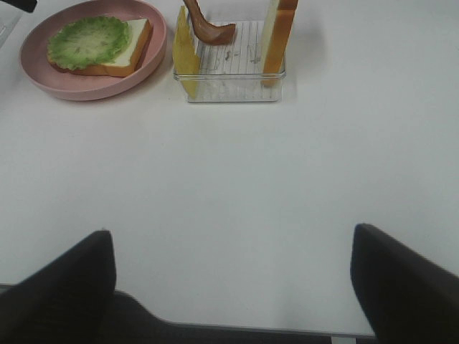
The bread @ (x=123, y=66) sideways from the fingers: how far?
0.129 meters left

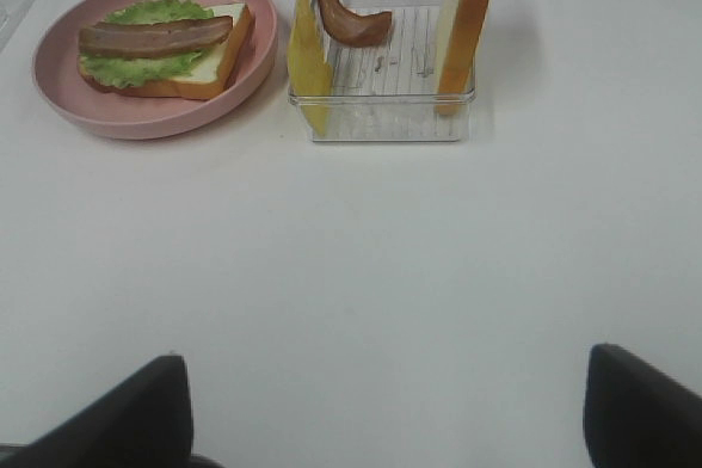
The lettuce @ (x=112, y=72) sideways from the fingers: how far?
0.206 meters left

